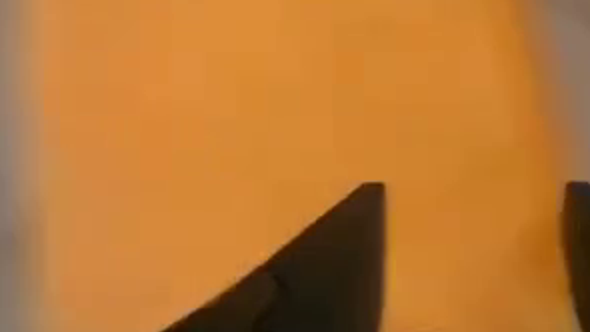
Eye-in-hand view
Prompt: i need the depth for the spot at (367, 139)
[m]
Response: It's about 0.186 m away.

Prompt: the depth at the spot at (67, 107)? [m]
Response: 0.222 m.

Prompt: distance camera the spot at (79, 13)
[m]
Response: Roughly 0.228 m from the viewpoint.

Prompt: Can you tell me whether the spot at (387, 177) or the spot at (139, 153) is closer to the camera?
Response: The spot at (387, 177) is closest.

Prompt: What's the camera's distance to the spot at (103, 307)? [m]
Response: It's roughly 0.204 m from the lens.

Prompt: How far into the scene is the spot at (299, 125), counting from the camera? [m]
Response: 0.194 m or so.

Prompt: Kindly provide the distance between the spot at (299, 125) and the spot at (79, 13). [m]
Response: About 0.088 m.

